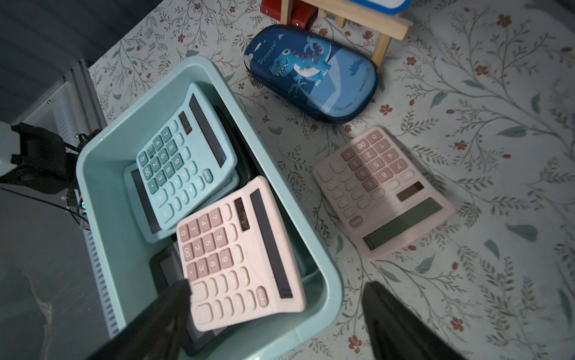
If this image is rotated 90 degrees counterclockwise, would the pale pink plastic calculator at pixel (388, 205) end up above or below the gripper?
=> Above.
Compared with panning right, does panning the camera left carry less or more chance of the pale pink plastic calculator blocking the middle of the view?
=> Less.
